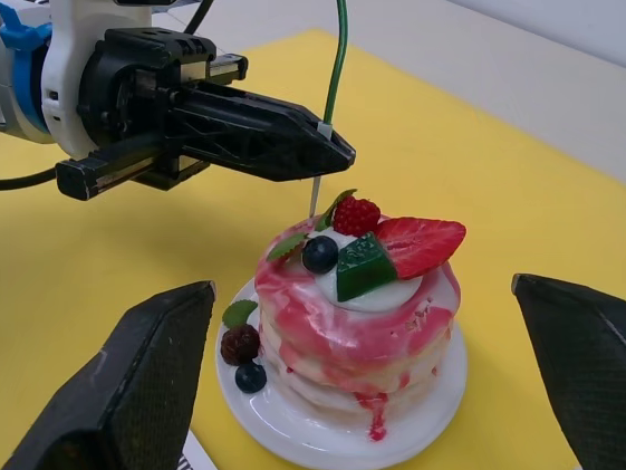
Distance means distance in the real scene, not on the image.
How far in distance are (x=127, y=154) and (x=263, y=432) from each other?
0.125 meters

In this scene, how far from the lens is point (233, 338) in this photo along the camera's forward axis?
0.667 feet

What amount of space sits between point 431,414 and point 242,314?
102 mm

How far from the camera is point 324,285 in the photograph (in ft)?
0.539

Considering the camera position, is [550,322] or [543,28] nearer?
[550,322]

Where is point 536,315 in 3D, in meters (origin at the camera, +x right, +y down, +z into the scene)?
(0.047, 0.017, 0.090)

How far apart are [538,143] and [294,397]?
327 millimetres

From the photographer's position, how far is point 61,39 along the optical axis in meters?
0.162

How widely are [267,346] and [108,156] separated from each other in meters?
0.097

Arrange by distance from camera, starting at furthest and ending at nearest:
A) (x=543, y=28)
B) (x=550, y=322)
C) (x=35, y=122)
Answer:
(x=543, y=28) > (x=35, y=122) > (x=550, y=322)

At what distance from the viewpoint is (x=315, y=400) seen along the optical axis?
177mm

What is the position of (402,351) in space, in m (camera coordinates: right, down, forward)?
(0.032, 0.042, 0.153)

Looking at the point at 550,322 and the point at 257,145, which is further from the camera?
the point at 257,145

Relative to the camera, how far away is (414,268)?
15.9 cm

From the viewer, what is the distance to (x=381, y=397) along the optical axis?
0.172 m

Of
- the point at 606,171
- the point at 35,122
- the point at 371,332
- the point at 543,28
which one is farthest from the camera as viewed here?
the point at 543,28

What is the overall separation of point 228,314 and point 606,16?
595 millimetres

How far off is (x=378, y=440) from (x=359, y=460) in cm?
1.1

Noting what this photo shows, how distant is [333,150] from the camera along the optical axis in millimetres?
166

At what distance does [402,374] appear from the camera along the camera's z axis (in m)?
0.161

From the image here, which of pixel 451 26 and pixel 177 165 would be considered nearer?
pixel 177 165

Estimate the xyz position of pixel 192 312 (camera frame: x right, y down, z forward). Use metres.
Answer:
(-0.024, 0.016, 0.089)

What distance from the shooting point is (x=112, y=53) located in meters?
0.166
